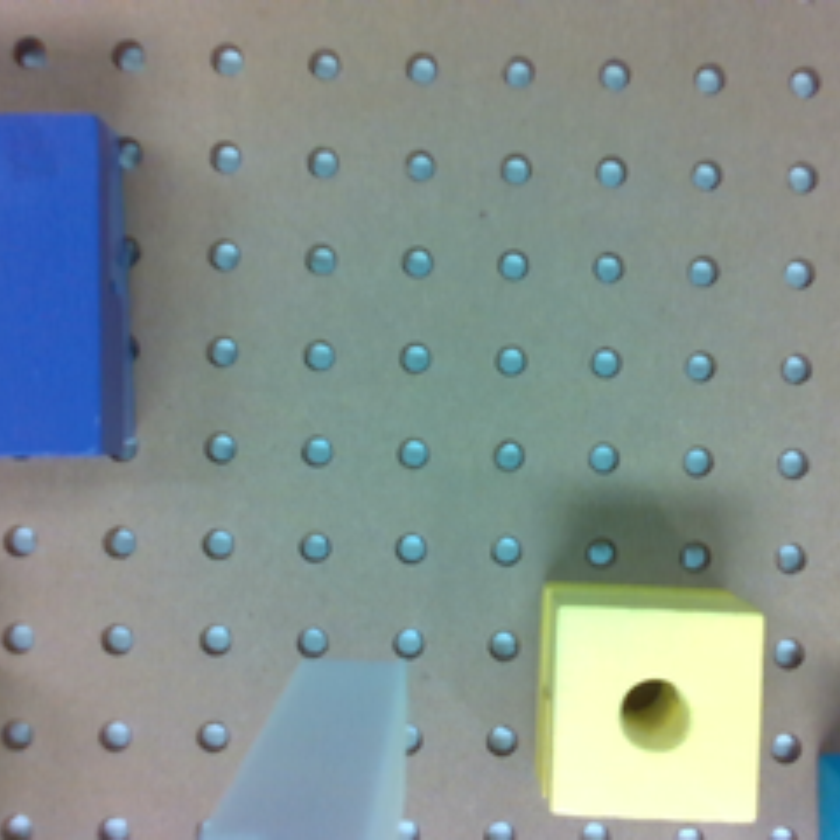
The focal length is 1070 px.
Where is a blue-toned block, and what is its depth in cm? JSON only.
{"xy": [12, 355], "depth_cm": 25.1}
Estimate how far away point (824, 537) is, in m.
0.288
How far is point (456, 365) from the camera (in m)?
0.284
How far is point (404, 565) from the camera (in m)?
0.284
